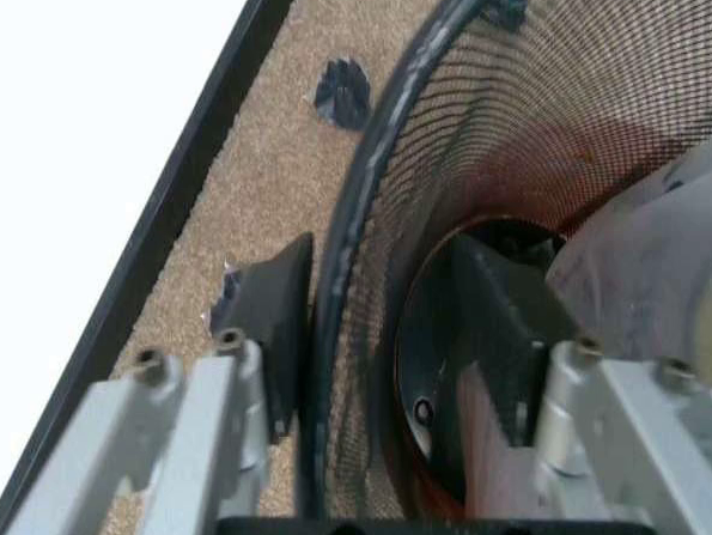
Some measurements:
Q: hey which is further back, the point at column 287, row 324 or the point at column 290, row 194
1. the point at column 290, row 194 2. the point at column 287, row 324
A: 1
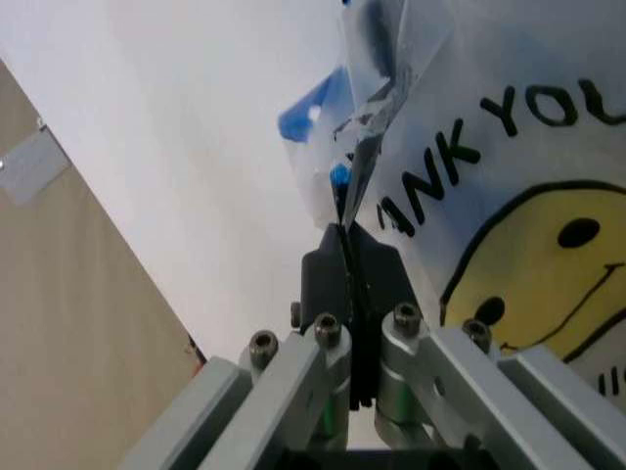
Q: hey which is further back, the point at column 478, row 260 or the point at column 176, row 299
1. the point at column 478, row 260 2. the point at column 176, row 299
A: 2
